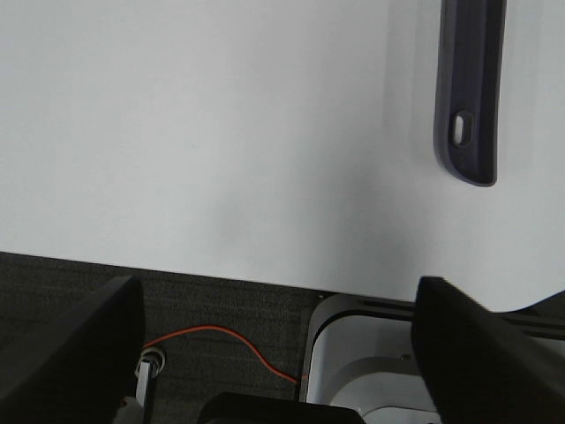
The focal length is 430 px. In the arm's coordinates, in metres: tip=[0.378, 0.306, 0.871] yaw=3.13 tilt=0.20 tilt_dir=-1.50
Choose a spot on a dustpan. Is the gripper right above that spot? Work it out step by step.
Dustpan: at (468, 88)
Going straight down, the gripper lands at: (280, 199)
Offset right in the image ≈ 0.112 m
Offset up in the image ≈ 0.071 m
Image right, in the arm's axes = (cos(yaw), sin(yaw)) = (cos(3.13), sin(3.13)) = (-1.000, 0.012)
Image up, in the arm's axes = (-sin(yaw), cos(yaw)) = (-0.012, -1.000)
Move = offset right × image right + offset up × image up = 0.112 × (-1.000, 0.012) + 0.071 × (-0.012, -1.000) = (-0.113, -0.070) m
Target = tip + move = (0.378, 0.306) + (-0.113, -0.070) = (0.265, 0.236) m
Distance to move = √((-0.113)² + (-0.070)²) = 0.133 m
Lined up (within 0.02 m)? 0.133 ≥ 0.02, so no
